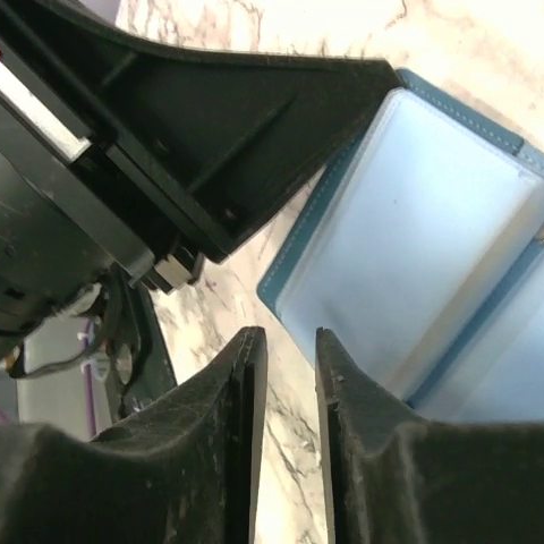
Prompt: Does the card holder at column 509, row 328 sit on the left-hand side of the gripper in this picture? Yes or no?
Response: No.

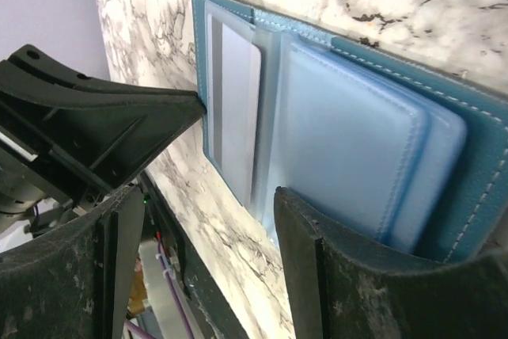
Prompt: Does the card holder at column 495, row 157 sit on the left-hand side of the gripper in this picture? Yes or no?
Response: No.

